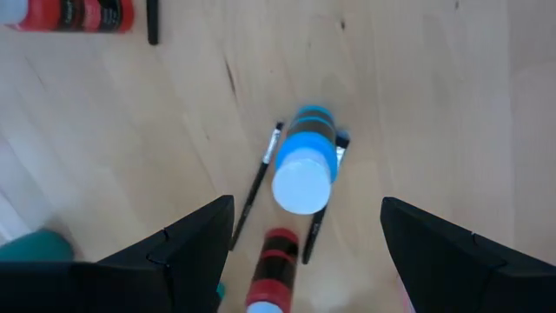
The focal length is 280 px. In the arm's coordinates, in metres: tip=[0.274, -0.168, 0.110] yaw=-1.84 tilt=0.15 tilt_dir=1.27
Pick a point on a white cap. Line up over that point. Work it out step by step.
White cap: pixel (301, 183)
Where the gripper would land: (309, 187)
Gap right in the picture ≈ -0.004 m
Gap up in the picture ≈ 0.002 m
Picture right, in the arm's axes = (cos(yaw), sin(yaw)) = (cos(-1.84), sin(-1.84)) = (-0.266, -0.964)
Picture up, in the arm's axes = (-sin(yaw), cos(yaw)) = (0.964, -0.266)
Move = gap right × picture right + gap up × picture up = -0.004 × (-0.266, -0.964) + 0.002 × (0.964, -0.266) = (0.003, 0.003) m
New position = tip + move = (0.274, -0.168) + (0.003, 0.003) = (0.277, -0.165) m
Distance to move = √(0.003² + 0.003²) = 0.004 m
Lined up to begin with (within 0.02 m)? 0.004 < 0.02, so yes
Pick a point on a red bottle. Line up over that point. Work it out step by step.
Red bottle: pixel (29, 16)
Where the gripper would land: (309, 187)
Gap right in the picture ≈ -0.140 m
Gap up in the picture ≈ 0.076 m
Picture right, in the arm's axes = (cos(yaw), sin(yaw)) = (cos(-1.84), sin(-1.84)) = (-0.266, -0.964)
Picture up, in the arm's axes = (-sin(yaw), cos(yaw)) = (0.964, -0.266)
Move = gap right × picture right + gap up × picture up = -0.140 × (-0.266, -0.964) + 0.076 × (0.964, -0.266) = (0.111, 0.115) m
New position = tip + move = (0.274, -0.168) + (0.111, 0.115) = (0.385, -0.053) m
Distance to move = √(0.111² + 0.115²) = 0.160 m
Lined up to begin with (within 0.02 m)? 0.160 ≥ 0.02, so no
